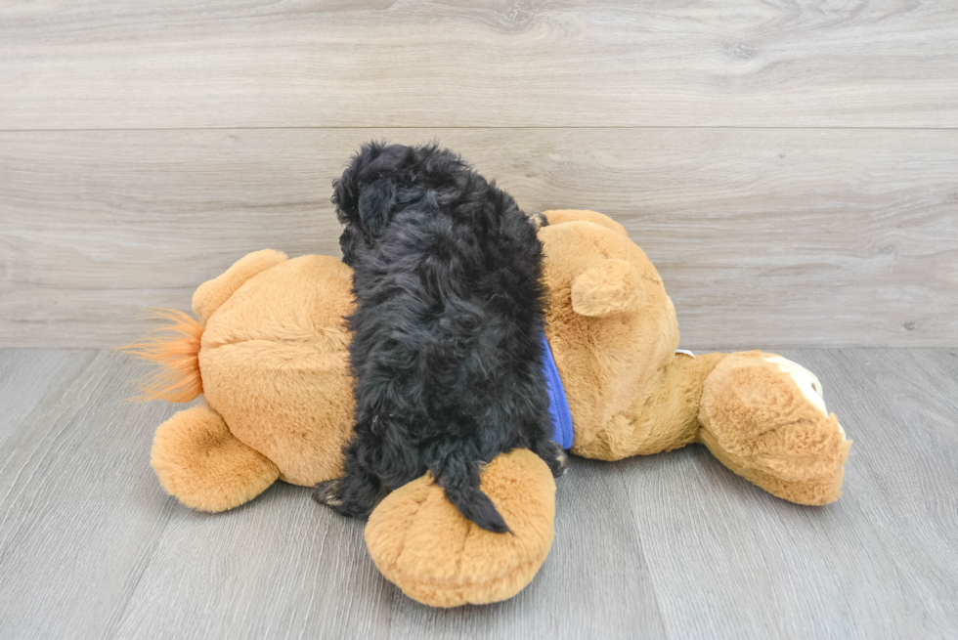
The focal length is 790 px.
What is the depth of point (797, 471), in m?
0.60
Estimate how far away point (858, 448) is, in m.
0.71
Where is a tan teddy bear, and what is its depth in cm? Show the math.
Pixel: (595, 362)
Edges: (146, 392), (840, 426)
Size in pixels = sqrt((840 - 146)**2 + (426 - 392)**2) = 695 px
Physical size ~ 53.6 cm
Depth = focal length * physical size / size in pixels = 790 * 53.6 / 695 = 60.9 cm
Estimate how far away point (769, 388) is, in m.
0.61
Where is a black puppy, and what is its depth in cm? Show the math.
Pixel: (439, 330)
Edges: (430, 146), (468, 518)
Size in pixels = sqrt((468 - 430)**2 + (518 - 146)**2) = 374 px
Physical size ~ 26.6 cm
Depth = focal length * physical size / size in pixels = 790 * 26.6 / 374 = 56.2 cm
